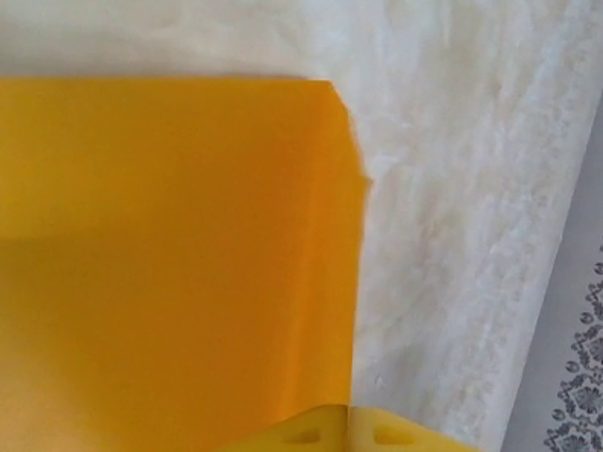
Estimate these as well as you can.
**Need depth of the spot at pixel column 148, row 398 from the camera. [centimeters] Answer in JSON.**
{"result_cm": 12.9}

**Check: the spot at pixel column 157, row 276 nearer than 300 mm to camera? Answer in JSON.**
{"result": true}

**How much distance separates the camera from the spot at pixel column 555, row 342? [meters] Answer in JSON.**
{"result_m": 0.676}

